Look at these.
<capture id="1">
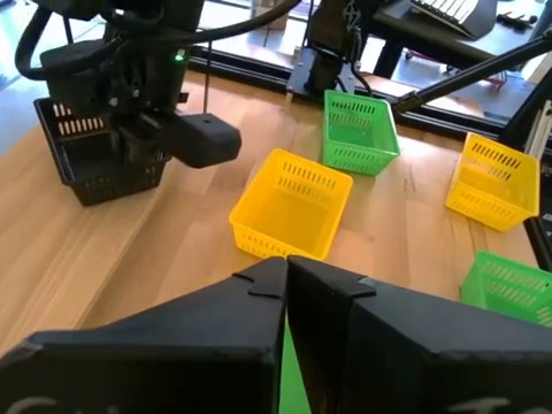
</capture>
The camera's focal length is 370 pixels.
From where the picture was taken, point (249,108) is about 27.5 in away.
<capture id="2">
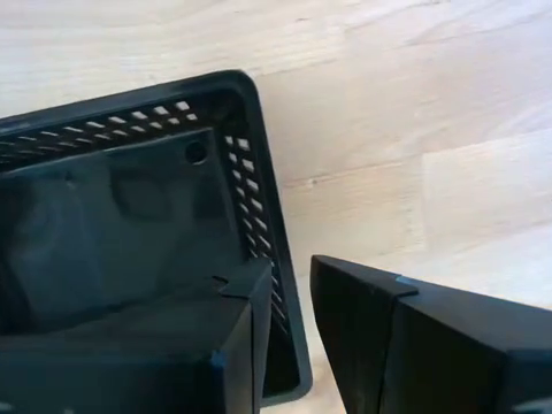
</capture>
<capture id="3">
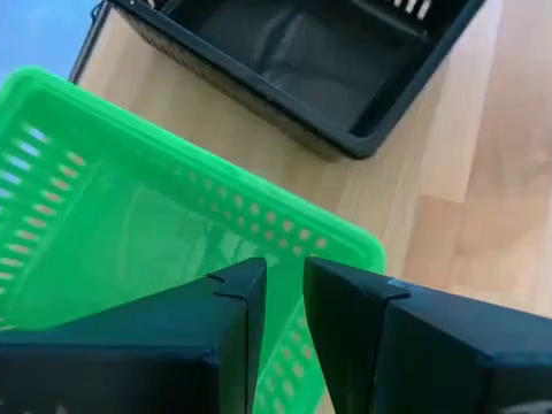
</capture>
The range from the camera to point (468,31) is 10.8 in.
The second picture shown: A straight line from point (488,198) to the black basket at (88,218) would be 7.5 in long.
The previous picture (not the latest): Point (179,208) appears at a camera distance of 6.5 in.
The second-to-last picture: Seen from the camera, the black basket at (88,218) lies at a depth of 6.3 in.
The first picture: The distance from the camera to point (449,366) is 1.4 in.
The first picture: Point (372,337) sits 2.2 in from the camera.
